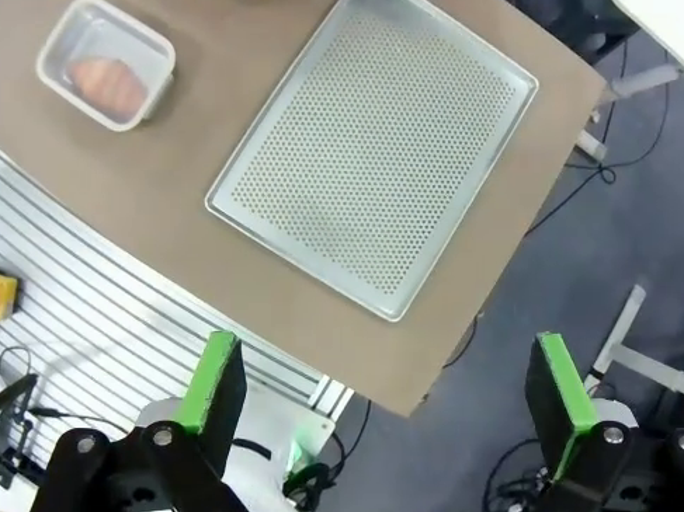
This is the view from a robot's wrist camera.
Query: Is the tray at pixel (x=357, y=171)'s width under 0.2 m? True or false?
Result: false
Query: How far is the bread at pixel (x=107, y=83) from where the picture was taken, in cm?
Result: Close to 58.4 cm.
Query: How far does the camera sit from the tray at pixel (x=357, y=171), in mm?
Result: Maybe 677 mm.
